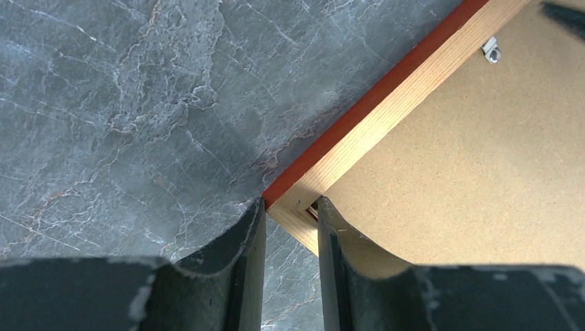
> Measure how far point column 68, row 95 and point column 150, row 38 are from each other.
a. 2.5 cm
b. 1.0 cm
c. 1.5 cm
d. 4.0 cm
d
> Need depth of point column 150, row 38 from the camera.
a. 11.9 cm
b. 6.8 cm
a
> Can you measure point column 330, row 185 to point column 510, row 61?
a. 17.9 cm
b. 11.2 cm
b
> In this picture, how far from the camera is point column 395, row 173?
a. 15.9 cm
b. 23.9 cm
a
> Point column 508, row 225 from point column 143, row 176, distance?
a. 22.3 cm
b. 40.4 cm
a
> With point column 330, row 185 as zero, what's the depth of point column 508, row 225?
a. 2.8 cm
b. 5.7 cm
b
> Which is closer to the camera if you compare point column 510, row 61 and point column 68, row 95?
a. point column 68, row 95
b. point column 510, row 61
a
